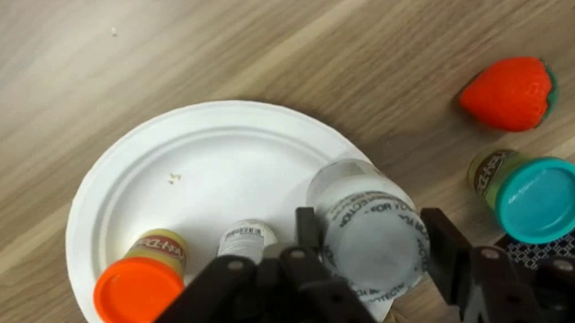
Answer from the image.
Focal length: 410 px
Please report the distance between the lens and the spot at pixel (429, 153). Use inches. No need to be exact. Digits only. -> 11
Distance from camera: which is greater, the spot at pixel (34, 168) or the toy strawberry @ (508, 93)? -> spot at pixel (34, 168)
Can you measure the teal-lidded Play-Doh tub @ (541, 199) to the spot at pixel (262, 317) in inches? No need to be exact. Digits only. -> 7
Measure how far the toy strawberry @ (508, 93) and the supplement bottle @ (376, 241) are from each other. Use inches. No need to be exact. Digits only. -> 5
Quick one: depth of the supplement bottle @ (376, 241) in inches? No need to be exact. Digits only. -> 6
